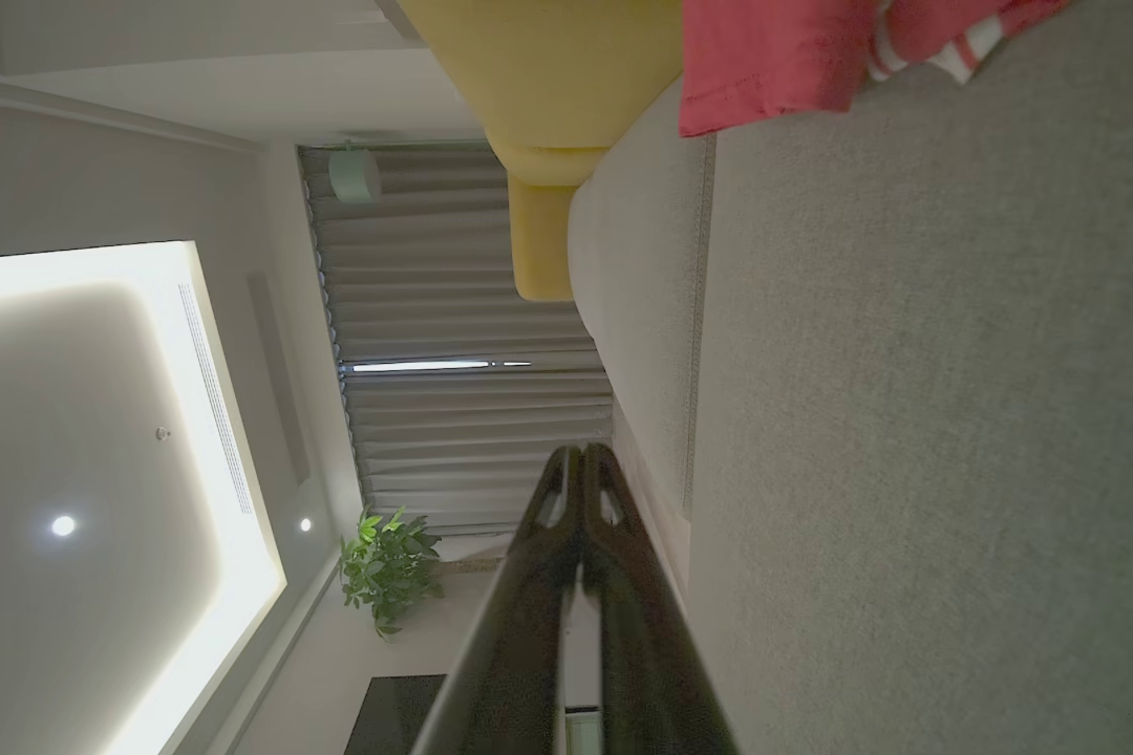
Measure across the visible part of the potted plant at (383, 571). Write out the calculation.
Physical size ≈ 67.1 cm
Edge pixels: (345, 602), (429, 534)
Size in pixels = √((429 - 345)² + (602 - 534)²) = 108 px
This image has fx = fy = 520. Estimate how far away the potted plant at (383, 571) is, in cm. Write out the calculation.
Depth = focal length · physical size / size in pixels = 520 · 67.1 / 108 = 323.1 cm
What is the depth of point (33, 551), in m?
1.90
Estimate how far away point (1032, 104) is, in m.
0.12
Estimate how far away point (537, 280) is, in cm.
275.9
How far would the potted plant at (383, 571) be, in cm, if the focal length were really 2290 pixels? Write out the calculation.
Depth = focal length · physical size / size in pixels = 2290 · 67.1 / 108 = 1422.8 cm
